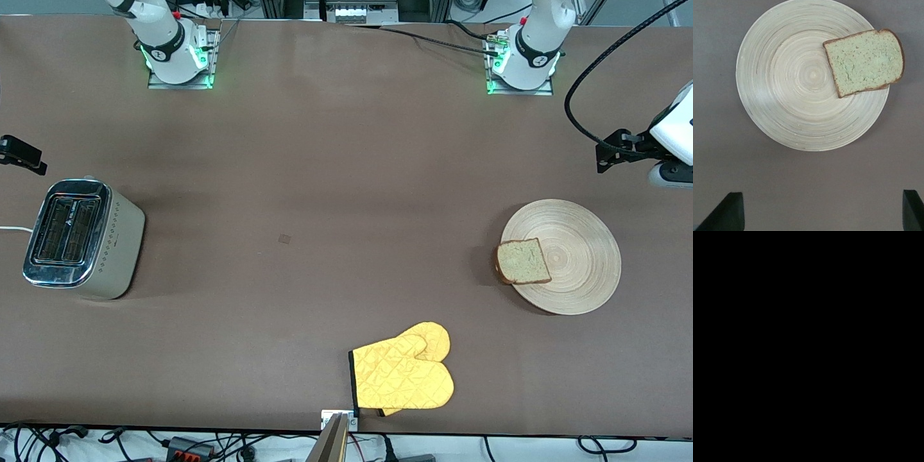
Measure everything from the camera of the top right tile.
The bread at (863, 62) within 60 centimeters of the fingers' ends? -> Yes.
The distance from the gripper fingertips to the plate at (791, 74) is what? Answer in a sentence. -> Measured at the fingertips, my distance to the plate at (791, 74) is 41 centimeters.
